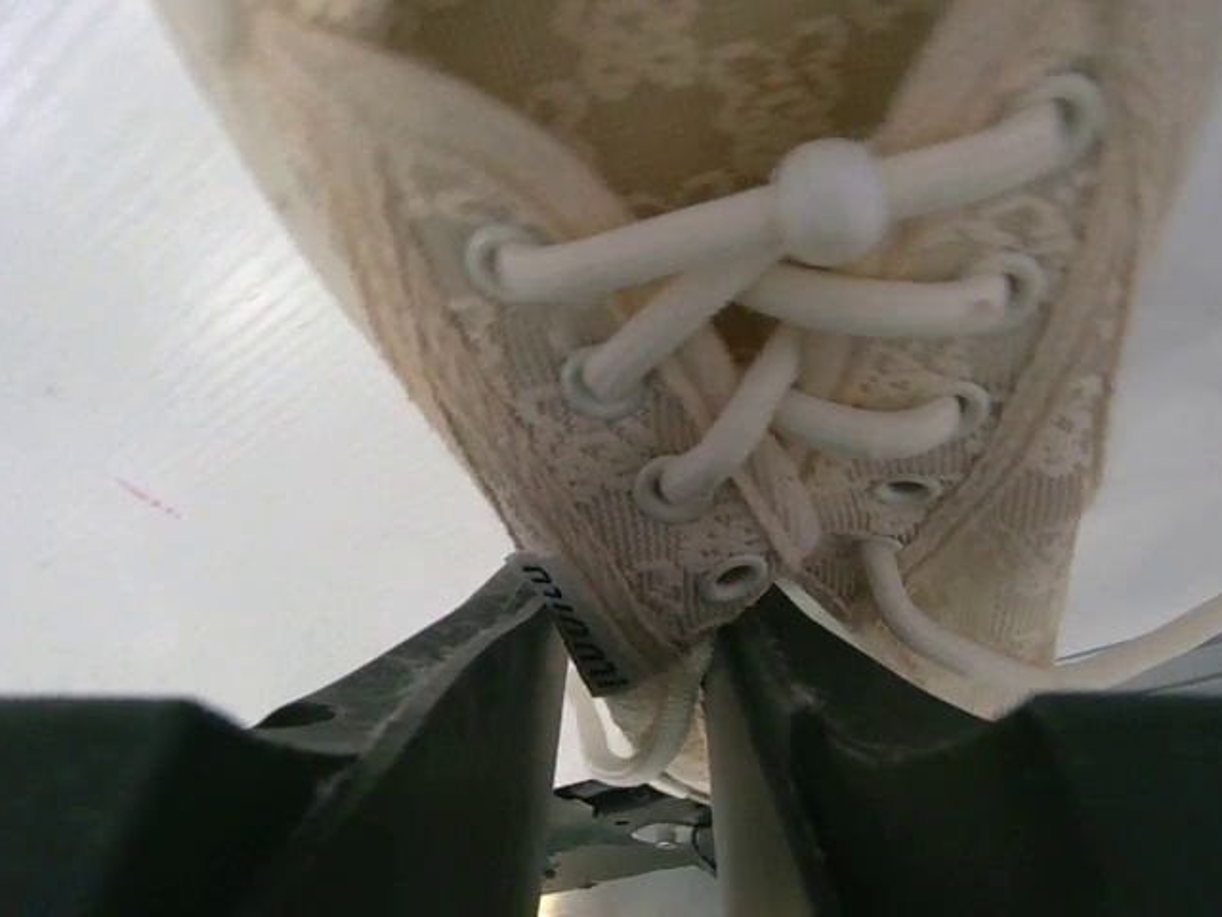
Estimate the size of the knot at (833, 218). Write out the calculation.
Physical size ≈ 1.0 cm
Opposite edges: (814, 142), (844, 263)
Apparent size = sqrt((844 - 814)^2 + (263 - 142)^2) = 125 px
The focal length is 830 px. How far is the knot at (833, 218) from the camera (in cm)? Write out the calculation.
Depth = focal length * physical size / apparent size = 830 * 1.0 / 125 = 6.6 cm
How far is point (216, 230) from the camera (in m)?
0.137
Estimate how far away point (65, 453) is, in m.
0.180
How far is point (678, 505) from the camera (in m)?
0.094
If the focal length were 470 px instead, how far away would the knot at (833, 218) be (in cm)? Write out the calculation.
Depth = focal length * physical size / apparent size = 470 * 1.0 / 125 = 3.8 cm
